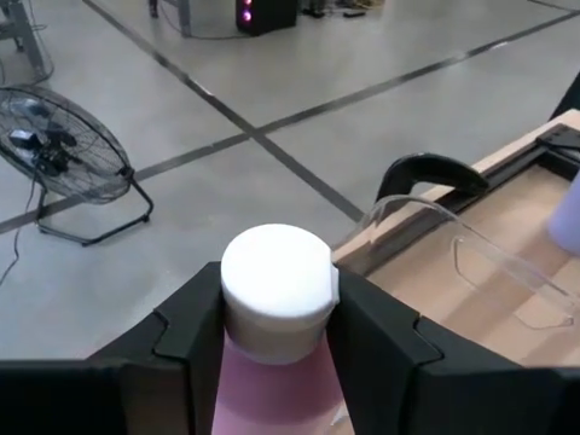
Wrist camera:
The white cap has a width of 24 millimeters.
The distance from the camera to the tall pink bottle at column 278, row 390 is 93 millimeters.
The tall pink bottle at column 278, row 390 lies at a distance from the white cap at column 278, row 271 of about 31 millimeters.
